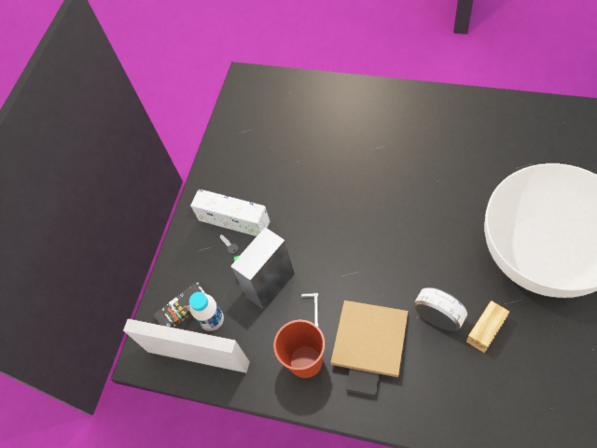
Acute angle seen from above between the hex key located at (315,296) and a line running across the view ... 90°
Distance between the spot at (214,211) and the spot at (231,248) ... 8.2 cm
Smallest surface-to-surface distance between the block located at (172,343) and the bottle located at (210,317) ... 3.9 cm
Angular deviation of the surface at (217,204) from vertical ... 90°
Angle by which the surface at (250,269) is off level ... 1°
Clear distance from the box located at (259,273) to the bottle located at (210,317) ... 5.3 cm
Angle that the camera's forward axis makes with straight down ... 30°
